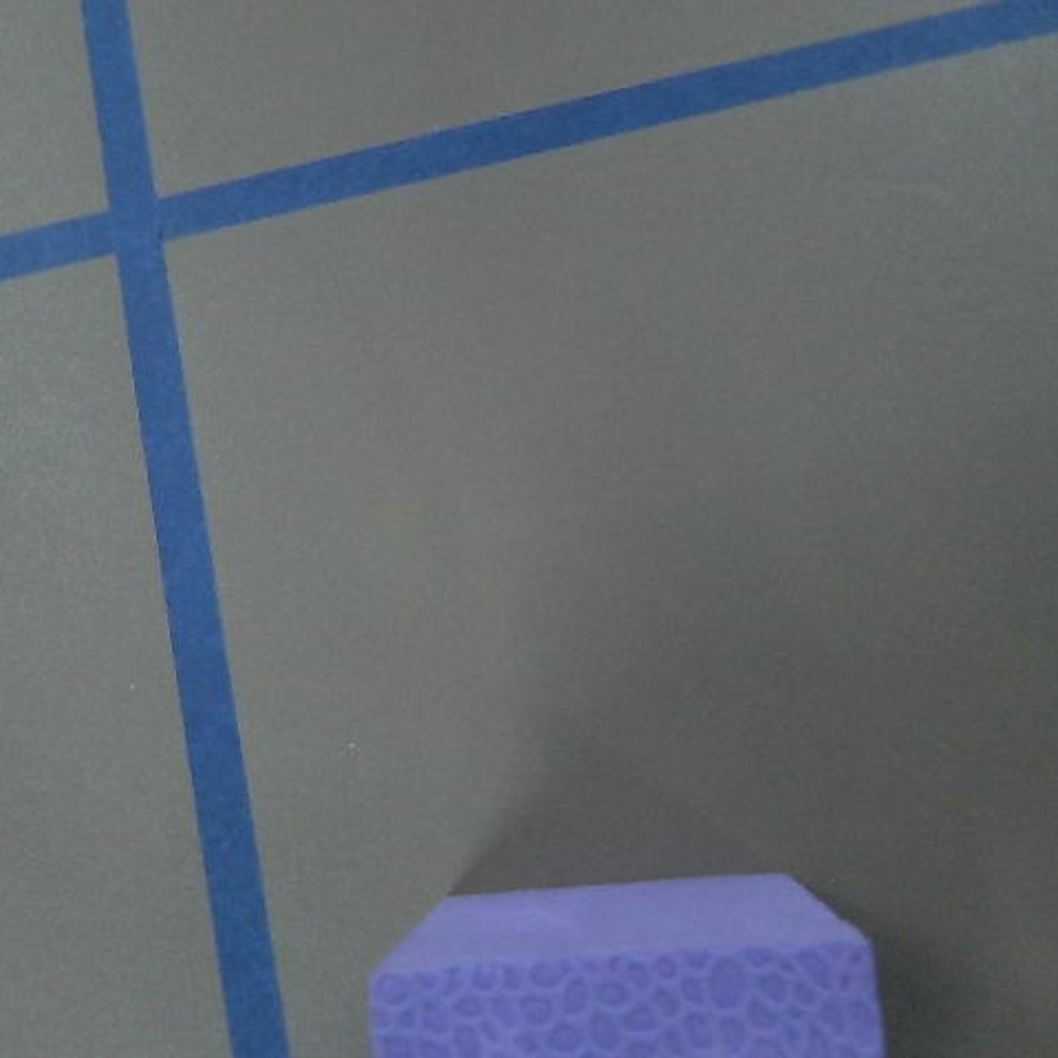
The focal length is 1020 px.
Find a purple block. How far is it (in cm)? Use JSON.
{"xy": [708, 968], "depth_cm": 12.1}
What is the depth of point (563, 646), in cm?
19.4
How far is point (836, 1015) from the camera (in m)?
0.119
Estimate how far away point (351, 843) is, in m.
0.190
